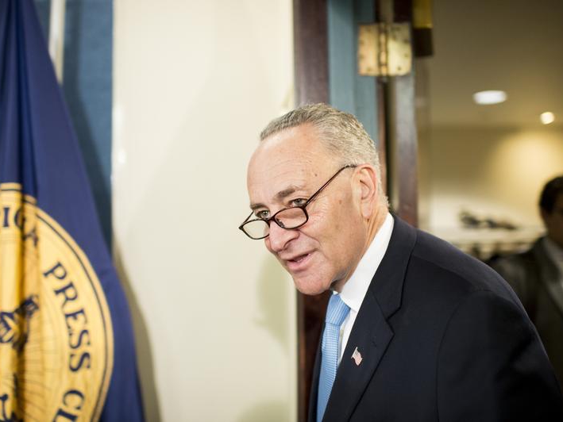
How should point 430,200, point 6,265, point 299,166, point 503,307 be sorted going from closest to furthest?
point 503,307 < point 299,166 < point 6,265 < point 430,200

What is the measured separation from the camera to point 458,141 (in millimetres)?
5395

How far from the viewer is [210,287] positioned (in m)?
1.44

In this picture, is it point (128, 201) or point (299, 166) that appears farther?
point (128, 201)

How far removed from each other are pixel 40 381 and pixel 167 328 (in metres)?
0.39

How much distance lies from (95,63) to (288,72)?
2.15 feet

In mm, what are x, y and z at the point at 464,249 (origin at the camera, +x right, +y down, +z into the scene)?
(2185, 459, 5168)

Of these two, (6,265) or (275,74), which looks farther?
(275,74)

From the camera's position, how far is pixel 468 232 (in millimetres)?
5161

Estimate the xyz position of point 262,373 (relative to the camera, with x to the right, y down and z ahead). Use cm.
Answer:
(-7, 55, 145)

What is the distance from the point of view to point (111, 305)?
1202mm

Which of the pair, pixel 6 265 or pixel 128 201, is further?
pixel 128 201

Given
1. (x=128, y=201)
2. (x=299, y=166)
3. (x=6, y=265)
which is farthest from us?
(x=128, y=201)

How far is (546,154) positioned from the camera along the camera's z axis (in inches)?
200

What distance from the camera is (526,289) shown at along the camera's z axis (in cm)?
186

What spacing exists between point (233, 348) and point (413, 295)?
82 centimetres

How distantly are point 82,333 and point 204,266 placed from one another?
0.43 metres

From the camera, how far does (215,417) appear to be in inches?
55.5

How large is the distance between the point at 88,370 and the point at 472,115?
477 centimetres

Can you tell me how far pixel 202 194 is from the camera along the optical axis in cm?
145

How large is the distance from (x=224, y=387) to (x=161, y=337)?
27 centimetres

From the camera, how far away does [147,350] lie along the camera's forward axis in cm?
139

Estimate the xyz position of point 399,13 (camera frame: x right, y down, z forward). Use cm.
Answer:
(36, -62, 134)
